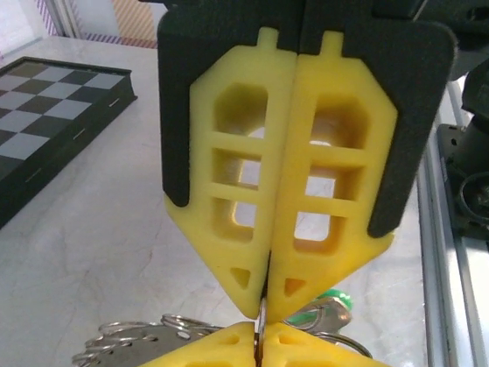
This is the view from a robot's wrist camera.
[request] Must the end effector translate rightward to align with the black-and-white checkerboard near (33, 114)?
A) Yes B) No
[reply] B) No
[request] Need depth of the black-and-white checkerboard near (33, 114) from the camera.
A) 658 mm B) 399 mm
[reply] B) 399 mm
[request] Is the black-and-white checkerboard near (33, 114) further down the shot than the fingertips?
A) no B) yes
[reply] A) no
